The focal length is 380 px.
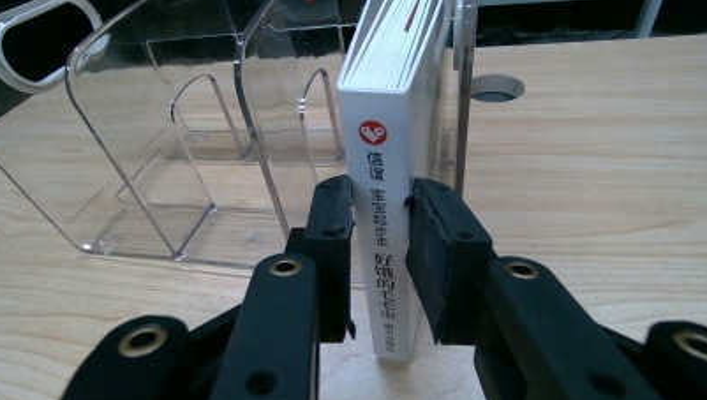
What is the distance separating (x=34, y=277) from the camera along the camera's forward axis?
0.243m

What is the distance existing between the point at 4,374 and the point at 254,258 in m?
0.137

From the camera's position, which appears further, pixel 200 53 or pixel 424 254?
pixel 200 53

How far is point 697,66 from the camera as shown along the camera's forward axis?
306mm

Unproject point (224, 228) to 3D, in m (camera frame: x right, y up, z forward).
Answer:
(-0.083, -0.018, 0.247)

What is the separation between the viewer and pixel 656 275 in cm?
18.3

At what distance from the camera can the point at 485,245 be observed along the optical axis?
74mm

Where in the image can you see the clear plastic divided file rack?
(170, 145)

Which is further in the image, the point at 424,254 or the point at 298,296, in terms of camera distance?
the point at 424,254

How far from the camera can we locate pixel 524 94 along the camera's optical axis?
31.3 cm

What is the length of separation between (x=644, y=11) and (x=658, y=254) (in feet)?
5.602

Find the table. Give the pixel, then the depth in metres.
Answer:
[496,87], 0.328 metres

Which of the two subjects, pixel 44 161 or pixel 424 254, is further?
pixel 44 161

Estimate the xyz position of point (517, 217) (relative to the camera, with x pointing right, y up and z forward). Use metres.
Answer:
(0.094, -0.010, 0.221)

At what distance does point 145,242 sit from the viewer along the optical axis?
0.818ft

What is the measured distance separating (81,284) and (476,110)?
0.301 m

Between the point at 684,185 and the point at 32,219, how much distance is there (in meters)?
0.441

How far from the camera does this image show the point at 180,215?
22.7 cm

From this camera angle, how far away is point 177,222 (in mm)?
224
